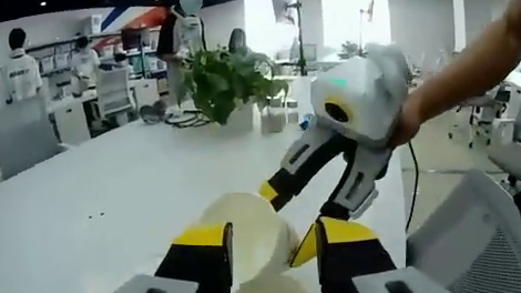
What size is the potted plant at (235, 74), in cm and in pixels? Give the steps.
Actual span ≈ 27.9 cm
Endpoints: (192, 98), (260, 61)
Span in pixels = √((260 - 192)² + (98 - 61)²) = 77 px
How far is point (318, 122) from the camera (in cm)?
23.7
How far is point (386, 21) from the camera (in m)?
4.688
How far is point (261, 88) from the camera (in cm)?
80.6
